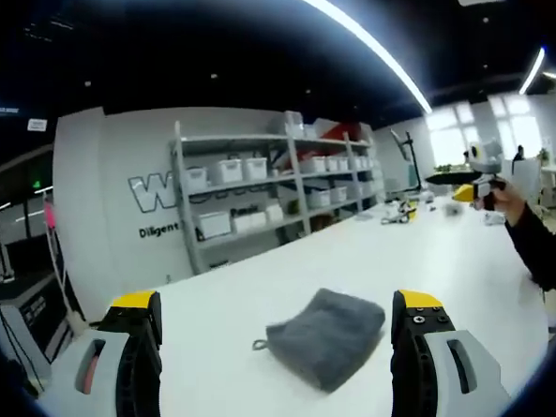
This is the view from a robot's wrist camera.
[request] What's the as-the-crow-flies distance from the spot at pixel <277, 297> to the spot at pixel <112, 204>?
(1) 8.1 feet (2) 17.7 feet
[reply] 1
[request] How far apart are the spot at pixel <335, 51> and the spot at pixel <271, 151> in real space, point to point?
(1) 3.2 feet (2) 6.5 feet
[reply] 2
[request] Is the spot at pixel <271, 151> at less than 23 feet from the camera?
(1) No (2) Yes
[reply] 2
[request] How distant is the spot at pixel <221, 245> from the spot at pixel <221, 228>?
(1) 2.1 feet (2) 1.4 feet (3) 3.1 feet
[reply] 2
[request] Depth to the spot at pixel <221, 228>, please.
(1) 30.7 feet (2) 19.4 feet (3) 12.3 feet (4) 7.8 feet
[reply] 4
